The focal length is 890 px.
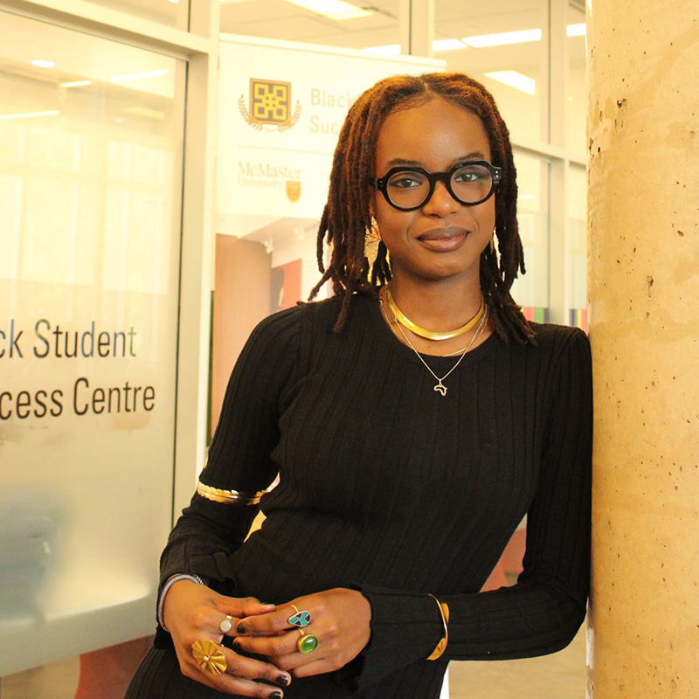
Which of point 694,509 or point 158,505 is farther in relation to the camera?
point 158,505

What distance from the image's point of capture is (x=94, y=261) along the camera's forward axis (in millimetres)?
3754

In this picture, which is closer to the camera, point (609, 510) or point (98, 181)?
point (609, 510)

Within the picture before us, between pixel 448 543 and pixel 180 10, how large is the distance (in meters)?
3.37

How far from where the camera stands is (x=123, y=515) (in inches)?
152

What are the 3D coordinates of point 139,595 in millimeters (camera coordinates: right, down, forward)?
(-913, 1068, 3883)

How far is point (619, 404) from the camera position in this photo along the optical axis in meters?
1.19

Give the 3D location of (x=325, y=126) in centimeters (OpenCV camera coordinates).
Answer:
(-11, -101, 403)

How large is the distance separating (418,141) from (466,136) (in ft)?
0.26

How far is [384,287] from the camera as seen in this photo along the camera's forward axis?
1.65m

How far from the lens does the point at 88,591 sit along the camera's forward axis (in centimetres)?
371

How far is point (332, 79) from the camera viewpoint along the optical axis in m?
4.04

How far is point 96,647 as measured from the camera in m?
3.70

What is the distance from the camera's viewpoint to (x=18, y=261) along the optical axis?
350cm

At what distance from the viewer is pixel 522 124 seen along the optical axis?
6262 millimetres

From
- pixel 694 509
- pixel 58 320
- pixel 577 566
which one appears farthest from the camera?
pixel 58 320

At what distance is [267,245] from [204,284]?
33 cm

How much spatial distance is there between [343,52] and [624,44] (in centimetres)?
305

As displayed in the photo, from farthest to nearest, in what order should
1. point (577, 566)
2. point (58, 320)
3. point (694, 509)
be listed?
point (58, 320) > point (577, 566) > point (694, 509)

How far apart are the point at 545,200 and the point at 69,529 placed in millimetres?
4336

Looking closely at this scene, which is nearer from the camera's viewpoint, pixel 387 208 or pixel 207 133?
pixel 387 208

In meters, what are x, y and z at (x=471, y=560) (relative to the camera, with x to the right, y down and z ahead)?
(0.20, 0.34, 1.44)

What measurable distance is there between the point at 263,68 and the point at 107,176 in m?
0.83
